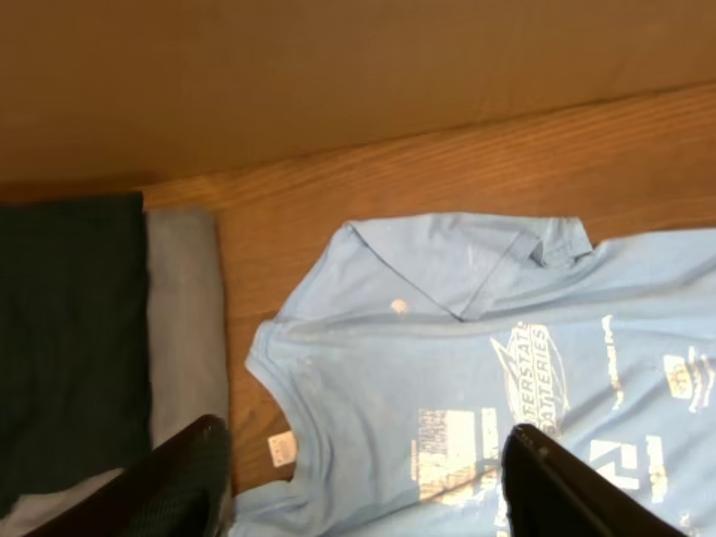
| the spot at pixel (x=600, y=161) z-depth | 51.8 cm |
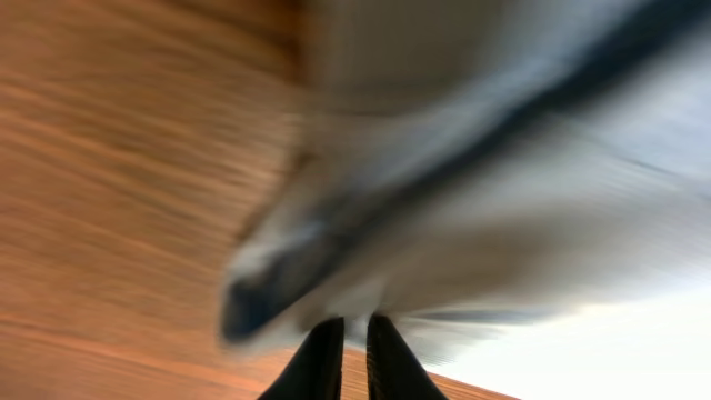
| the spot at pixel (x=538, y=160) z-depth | 6.0 cm |
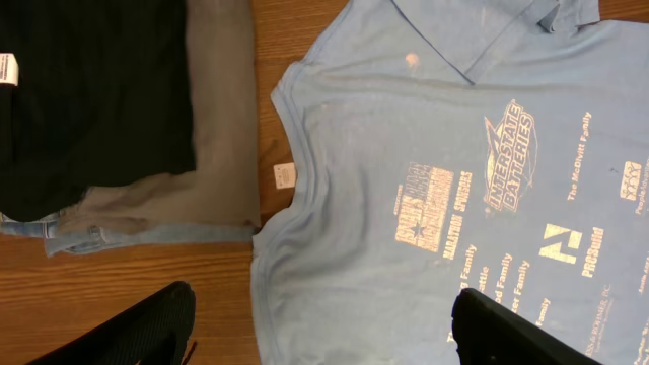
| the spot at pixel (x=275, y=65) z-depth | 36.6 cm |
